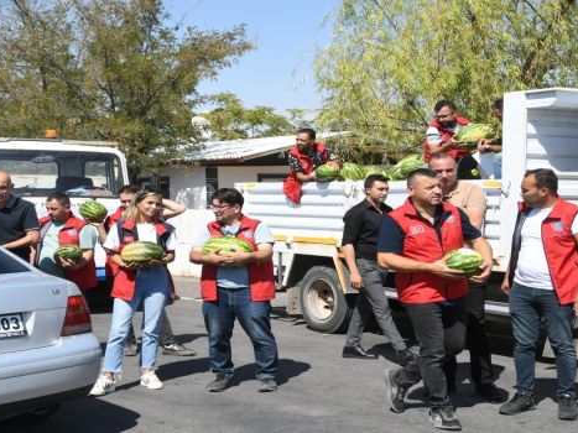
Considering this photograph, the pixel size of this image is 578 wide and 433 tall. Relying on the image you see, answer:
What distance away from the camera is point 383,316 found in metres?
8.08

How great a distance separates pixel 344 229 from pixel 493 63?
721cm

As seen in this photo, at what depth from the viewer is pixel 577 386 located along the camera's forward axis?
7.12 metres

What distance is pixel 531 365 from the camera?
616cm

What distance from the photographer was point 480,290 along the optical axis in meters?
6.85

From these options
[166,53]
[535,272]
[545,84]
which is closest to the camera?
[535,272]

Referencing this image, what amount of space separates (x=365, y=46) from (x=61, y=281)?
11221 millimetres

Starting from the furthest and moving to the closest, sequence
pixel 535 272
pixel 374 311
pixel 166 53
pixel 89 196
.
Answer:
pixel 166 53, pixel 89 196, pixel 374 311, pixel 535 272

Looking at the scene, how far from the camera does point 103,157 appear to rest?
509 inches

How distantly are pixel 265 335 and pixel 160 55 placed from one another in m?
14.7

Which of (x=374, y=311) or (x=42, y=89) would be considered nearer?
(x=374, y=311)

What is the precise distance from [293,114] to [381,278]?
995 cm

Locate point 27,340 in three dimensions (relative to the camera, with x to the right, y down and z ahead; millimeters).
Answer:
(-1543, 736, 5410)

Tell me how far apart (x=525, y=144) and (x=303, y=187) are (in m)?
3.01

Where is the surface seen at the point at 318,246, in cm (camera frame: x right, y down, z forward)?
(33, 33, 993)

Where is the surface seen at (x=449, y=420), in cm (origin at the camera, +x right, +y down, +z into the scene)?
(105, 133, 586)

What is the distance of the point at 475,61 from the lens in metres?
14.5

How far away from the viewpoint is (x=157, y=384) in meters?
7.24

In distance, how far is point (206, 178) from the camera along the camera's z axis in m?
27.0

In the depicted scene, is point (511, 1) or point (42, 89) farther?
point (42, 89)

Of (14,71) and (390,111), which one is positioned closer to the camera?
(390,111)

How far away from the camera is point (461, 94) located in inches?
582

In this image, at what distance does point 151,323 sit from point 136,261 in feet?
1.79
